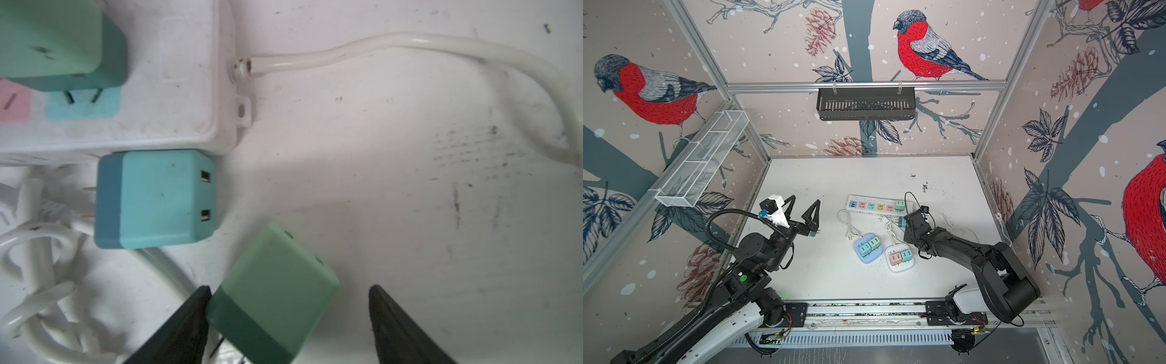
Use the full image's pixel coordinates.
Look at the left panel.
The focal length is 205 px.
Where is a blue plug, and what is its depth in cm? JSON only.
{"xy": [154, 199], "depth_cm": 8.9}
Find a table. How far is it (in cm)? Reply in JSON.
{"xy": [410, 189], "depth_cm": 11.0}
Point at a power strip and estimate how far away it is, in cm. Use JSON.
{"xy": [176, 94], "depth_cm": 9.0}
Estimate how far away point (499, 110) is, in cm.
11.2
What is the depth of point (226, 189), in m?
0.115
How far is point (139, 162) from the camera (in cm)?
9.2
